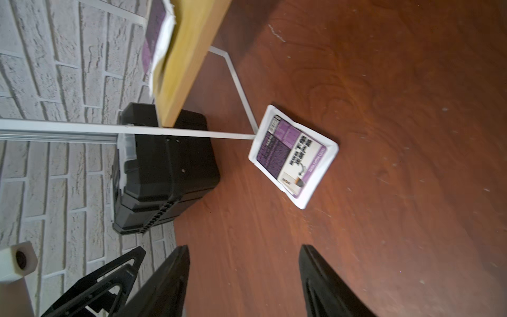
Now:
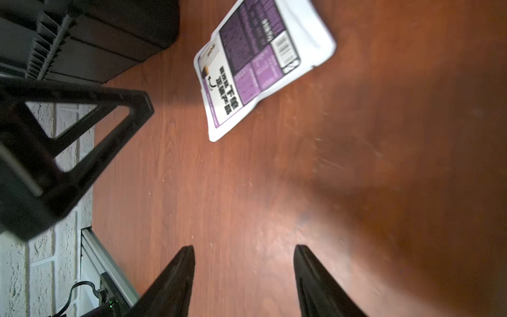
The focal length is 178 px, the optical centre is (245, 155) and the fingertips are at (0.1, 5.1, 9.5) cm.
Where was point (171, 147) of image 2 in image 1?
[234, 245]
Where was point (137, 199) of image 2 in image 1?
[221, 292]
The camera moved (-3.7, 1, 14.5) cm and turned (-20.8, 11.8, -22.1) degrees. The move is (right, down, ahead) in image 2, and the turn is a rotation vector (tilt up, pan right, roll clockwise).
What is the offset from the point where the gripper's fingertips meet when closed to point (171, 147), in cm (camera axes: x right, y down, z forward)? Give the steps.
In image 1: (234, 245)
Lens distortion: small, but non-square pixels can throw off triangulation
Estimated depth ≈ 22.9 cm
Right of the camera = (x − centre x) × depth / focal length = (171 − 245) × 22.9 / 178 = -9.5 cm
Down from the camera = (y − centre y) × depth / focal length = (147 − 155) × 22.9 / 178 = -1.0 cm
Offset = (right, down, depth) − fingertips = (-9.5, -1.0, 22.9) − (0.1, 5.1, 9.5) = (-9.6, -6.1, 13.4) cm
Between the fingers? no
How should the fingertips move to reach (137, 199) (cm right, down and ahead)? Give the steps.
In image 1: (221, 292)
Lens distortion: small, but non-square pixels can throw off triangulation
Estimated depth ≈ 29.1 cm
Right of the camera ≈ -17.6 cm
Down from the camera ≈ 6.7 cm
Offset = (right, down, depth) − fingertips = (-17.6, 6.7, 29.1) − (0.1, 5.1, 9.5) = (-17.7, 1.6, 19.6) cm
Between the fingers? no
